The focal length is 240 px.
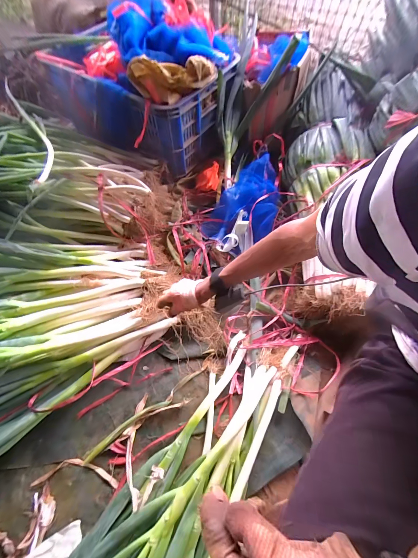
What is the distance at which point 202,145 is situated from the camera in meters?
0.809

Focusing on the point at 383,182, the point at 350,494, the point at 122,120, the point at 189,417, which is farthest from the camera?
the point at 122,120

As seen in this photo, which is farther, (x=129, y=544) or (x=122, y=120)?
(x=122, y=120)

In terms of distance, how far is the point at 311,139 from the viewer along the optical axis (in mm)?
736

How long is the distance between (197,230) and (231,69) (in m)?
0.521

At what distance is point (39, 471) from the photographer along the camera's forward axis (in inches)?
21.07

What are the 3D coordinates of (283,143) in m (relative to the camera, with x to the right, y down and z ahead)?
(0.248, -0.449, 0.791)

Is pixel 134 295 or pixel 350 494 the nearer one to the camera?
pixel 350 494

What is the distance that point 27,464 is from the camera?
0.540 meters

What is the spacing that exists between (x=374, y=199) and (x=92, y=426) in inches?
28.03

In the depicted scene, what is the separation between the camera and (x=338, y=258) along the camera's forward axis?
0.882 ft

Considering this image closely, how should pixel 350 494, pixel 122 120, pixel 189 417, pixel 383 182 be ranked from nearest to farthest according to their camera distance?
pixel 383 182 → pixel 350 494 → pixel 189 417 → pixel 122 120

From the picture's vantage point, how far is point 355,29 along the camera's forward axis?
102.4 centimetres

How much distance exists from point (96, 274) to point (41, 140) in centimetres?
49.8

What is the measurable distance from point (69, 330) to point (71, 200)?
0.382m

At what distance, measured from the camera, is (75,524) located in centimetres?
49.6

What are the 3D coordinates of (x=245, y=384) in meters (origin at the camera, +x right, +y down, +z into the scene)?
(0.091, 0.263, 0.597)

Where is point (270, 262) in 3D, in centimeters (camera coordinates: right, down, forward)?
(10.7, -2.8, 41.5)

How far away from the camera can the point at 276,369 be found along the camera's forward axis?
0.601 m

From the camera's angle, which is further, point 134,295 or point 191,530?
point 134,295

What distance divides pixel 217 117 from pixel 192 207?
32.0 cm

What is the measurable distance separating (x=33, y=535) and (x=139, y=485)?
0.705 ft

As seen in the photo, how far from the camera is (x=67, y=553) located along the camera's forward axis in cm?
47.0
